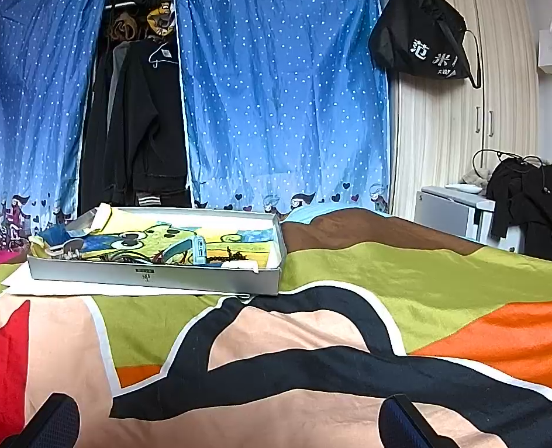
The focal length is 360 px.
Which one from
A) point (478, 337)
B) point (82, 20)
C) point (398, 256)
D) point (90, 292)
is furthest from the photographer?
point (82, 20)

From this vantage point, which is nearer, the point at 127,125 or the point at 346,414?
the point at 346,414

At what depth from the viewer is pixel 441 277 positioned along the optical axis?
0.480 meters

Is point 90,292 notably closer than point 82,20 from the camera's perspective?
Yes

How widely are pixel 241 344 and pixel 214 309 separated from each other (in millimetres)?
59

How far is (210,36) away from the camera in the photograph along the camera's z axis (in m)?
1.082

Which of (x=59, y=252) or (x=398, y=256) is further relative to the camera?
(x=398, y=256)

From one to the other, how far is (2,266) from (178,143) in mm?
842

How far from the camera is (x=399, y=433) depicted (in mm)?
88

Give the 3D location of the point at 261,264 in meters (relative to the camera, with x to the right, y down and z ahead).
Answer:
(-0.021, 0.058, 0.517)

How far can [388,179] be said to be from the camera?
3.819 ft

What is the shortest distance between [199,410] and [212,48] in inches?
43.86

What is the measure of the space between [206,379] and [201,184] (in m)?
0.886

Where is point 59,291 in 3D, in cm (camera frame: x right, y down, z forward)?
(-27.9, 7.9, 40.0)

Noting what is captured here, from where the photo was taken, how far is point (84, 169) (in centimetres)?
112.6

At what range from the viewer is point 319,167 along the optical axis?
1.129 meters

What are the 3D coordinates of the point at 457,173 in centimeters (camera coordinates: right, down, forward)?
(67.1, -21.1, 120.9)

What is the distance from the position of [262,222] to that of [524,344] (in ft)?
1.554

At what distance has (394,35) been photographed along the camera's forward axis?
1017 mm

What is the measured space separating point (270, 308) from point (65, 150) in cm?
103.6

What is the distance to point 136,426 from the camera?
0.903ft

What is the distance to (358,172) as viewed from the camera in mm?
1126

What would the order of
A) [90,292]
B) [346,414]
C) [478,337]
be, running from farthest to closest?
[90,292], [478,337], [346,414]
